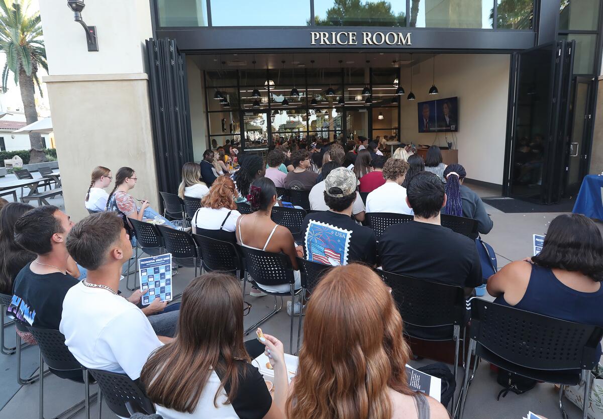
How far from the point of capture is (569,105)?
706 cm

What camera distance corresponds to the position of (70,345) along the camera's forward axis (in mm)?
1623

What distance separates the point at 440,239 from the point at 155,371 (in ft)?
5.30

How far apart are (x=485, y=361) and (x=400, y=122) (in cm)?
1291

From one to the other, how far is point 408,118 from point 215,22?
895 cm

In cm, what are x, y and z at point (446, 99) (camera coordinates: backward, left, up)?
(-1078, -429, 325)

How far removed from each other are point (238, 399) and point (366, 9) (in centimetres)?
743

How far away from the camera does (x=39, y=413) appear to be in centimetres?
217

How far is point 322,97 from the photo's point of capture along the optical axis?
14.0 m

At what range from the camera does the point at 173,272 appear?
14.4ft

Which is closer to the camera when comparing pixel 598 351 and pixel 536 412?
pixel 598 351

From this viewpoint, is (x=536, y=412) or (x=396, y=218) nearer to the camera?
(x=536, y=412)

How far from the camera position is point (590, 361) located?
1671mm

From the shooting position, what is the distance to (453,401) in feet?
7.21

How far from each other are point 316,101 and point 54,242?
12.7 meters

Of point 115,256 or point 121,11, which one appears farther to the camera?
point 121,11

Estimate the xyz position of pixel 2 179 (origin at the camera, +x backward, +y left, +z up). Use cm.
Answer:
(-1506, 1235, 124)

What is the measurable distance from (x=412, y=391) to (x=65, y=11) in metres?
7.25

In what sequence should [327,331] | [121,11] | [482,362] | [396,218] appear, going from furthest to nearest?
1. [121,11]
2. [396,218]
3. [482,362]
4. [327,331]

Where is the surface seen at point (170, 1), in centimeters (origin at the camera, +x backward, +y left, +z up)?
(-658, 236, 376)

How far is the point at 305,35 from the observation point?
21.9ft

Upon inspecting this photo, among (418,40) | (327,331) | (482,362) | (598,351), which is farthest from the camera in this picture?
(418,40)

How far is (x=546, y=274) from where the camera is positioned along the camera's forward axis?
181cm
